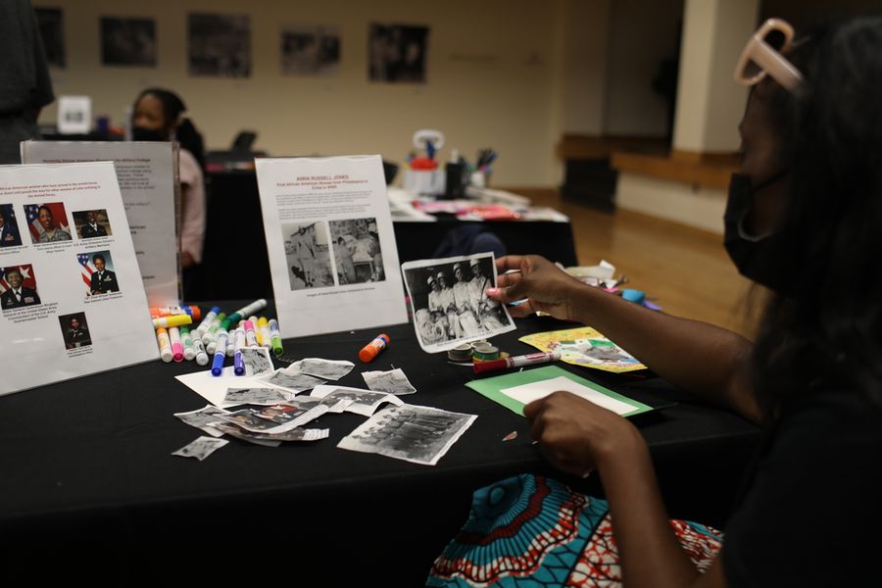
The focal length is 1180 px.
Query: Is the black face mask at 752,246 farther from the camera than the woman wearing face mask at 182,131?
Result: No
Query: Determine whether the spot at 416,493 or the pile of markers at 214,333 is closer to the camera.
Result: The spot at 416,493
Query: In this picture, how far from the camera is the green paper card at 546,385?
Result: 159.6 cm
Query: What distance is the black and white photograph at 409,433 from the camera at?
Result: 143.4 cm
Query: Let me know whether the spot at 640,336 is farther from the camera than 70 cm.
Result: Yes
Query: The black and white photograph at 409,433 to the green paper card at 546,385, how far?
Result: 24.7 cm
